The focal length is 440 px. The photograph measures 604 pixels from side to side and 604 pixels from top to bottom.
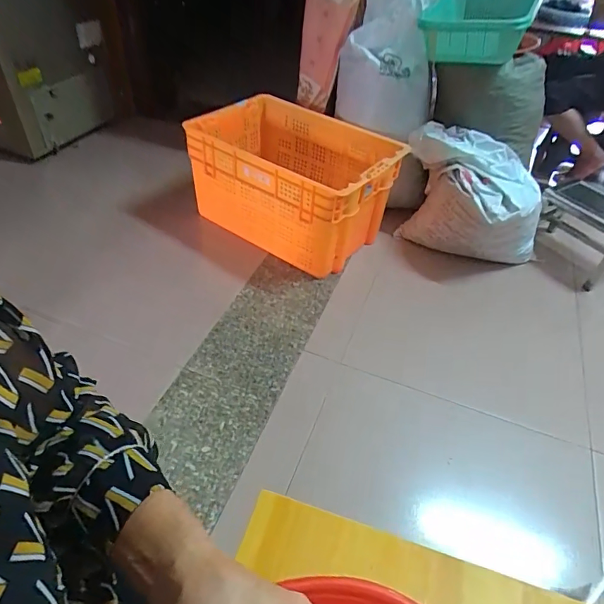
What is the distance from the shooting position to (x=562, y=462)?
3.165ft

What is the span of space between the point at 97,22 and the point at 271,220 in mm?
1637

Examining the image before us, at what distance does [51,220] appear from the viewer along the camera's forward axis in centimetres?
183.8

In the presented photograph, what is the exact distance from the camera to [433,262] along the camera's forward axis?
1549mm

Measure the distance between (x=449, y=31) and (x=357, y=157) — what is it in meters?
0.43

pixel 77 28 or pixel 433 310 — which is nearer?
pixel 433 310

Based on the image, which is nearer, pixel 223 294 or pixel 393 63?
pixel 393 63

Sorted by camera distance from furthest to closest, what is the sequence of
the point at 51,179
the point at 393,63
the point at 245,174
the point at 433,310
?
the point at 51,179, the point at 433,310, the point at 393,63, the point at 245,174

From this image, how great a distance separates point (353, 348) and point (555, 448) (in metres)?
0.88

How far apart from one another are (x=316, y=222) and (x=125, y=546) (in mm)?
1048

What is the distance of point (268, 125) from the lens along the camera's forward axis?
168.0 cm

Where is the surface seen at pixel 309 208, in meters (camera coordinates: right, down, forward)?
(0.022, -0.259, 1.229)

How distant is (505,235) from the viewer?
1308 millimetres

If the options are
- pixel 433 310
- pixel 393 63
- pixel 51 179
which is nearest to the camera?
pixel 393 63

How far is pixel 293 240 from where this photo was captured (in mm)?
1351

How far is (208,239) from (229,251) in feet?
0.34

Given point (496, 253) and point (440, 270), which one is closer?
point (496, 253)

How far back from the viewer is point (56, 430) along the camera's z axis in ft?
1.05

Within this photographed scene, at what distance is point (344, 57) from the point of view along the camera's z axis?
5.111 ft

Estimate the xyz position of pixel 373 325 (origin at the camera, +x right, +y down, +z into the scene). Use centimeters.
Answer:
(28.1, 9.1, 170.7)

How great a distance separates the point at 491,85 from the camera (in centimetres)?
143.6

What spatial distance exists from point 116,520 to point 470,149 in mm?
1465

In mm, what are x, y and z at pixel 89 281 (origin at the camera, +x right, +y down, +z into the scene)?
(-896, -86, 1862)
